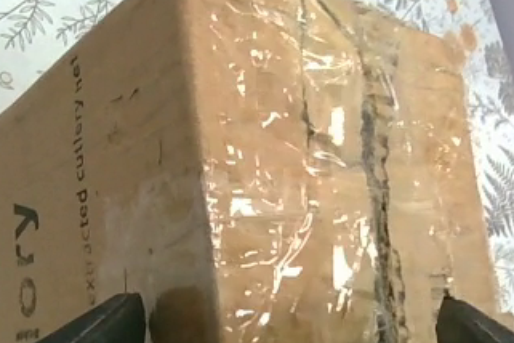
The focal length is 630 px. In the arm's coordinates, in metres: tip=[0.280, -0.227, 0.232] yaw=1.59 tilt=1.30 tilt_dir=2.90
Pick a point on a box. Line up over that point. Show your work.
Box: pixel (242, 156)
Where the gripper would land: (290, 311)
Gap right in the picture ≈ -0.019 m
Gap up in the picture ≈ 0.032 m
Picture right, in the arm's axes = (cos(yaw), sin(yaw)) = (cos(1.59), sin(1.59)) = (-0.019, 1.000)
Picture up, in the arm's axes = (-sin(yaw), cos(yaw)) = (-1.000, -0.019)
Move = gap right · picture right + gap up · picture up = -0.019 · (-0.019, 1.000) + 0.032 · (-1.000, -0.019) = (-0.032, -0.020) m
Goal = tip + move = (0.280, -0.227) + (-0.032, -0.020) = (0.248, -0.247) m
Length of the move = √((-0.032)² + (-0.020)²) = 0.038 m
Lined up already (within 0.02 m)? 0.038 ≥ 0.02, so no
